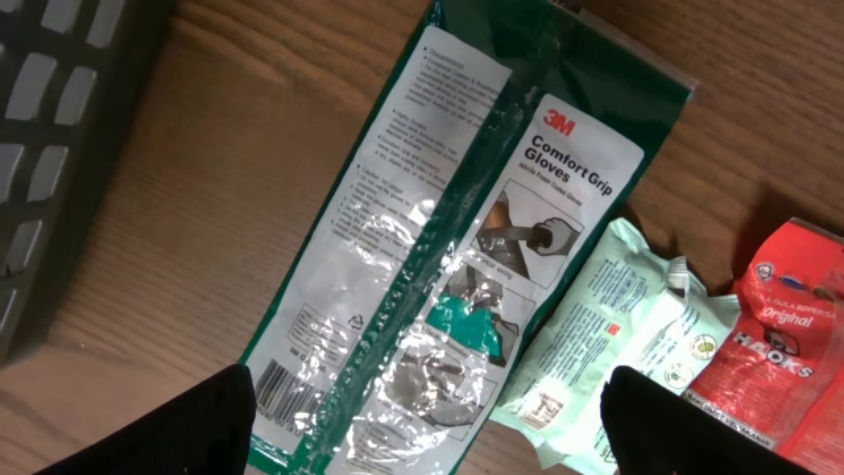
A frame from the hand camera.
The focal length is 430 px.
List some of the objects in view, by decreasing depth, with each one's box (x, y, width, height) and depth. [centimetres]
1. light green wipes packet: [492, 219, 246, 255], 21.2 cm
2. green glove package: [243, 0, 448, 474], 21.2 cm
3. red candy bag: [683, 220, 161, 237], 20.4 cm
4. gray plastic basket: [0, 0, 173, 364], 17.5 cm

